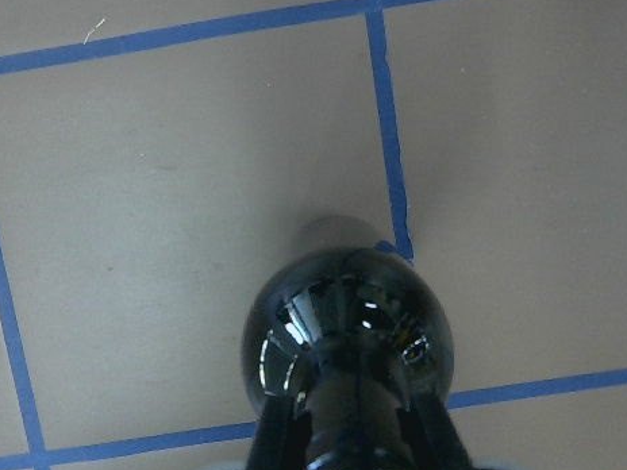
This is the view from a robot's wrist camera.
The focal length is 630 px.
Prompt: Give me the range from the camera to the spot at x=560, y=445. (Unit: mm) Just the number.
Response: 392

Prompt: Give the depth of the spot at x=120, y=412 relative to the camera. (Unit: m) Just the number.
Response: 0.389

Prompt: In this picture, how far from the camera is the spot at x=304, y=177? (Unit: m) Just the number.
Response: 0.362

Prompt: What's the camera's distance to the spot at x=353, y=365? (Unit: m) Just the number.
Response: 0.169

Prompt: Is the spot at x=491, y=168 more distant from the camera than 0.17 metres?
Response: yes

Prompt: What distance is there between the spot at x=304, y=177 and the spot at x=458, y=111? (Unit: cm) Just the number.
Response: 9.6

